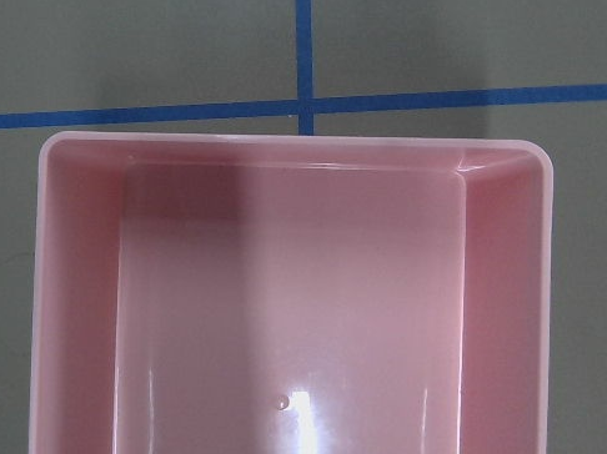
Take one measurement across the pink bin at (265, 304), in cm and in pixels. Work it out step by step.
Actual span ~ 24.3 cm
Opposite edges: (36, 303), (548, 313)
Span in pixels = sqrt((548 - 36)**2 + (313 - 303)**2) = 512 px
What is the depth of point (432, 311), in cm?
35.8
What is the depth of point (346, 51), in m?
0.371
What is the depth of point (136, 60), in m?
0.391
